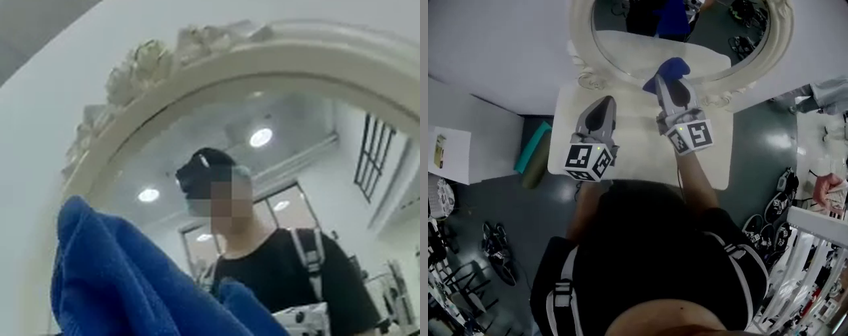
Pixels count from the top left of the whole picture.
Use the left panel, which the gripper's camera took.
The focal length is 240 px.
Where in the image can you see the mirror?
(331, 216)

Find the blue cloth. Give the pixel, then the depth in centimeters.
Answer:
(105, 325), 8.0 centimeters

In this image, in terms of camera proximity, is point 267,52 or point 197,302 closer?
point 197,302

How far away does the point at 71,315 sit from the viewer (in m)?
0.076

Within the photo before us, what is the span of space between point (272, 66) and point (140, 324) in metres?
0.267

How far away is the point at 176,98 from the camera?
316 millimetres

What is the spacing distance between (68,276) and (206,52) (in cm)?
27.3

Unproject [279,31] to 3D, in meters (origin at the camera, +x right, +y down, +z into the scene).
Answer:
(0.077, -0.135, 0.257)

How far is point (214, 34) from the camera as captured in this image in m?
0.281

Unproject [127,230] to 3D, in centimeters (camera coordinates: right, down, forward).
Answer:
(-3.5, 2.8, 10.2)

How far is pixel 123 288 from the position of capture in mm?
85

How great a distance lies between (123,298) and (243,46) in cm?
26.6

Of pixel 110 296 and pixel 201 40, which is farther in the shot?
pixel 201 40

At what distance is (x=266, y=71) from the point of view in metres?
0.278

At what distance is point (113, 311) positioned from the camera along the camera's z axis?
83mm

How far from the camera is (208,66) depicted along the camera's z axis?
0.289m

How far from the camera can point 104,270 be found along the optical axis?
0.084 meters

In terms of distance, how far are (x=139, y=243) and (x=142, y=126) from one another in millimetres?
248
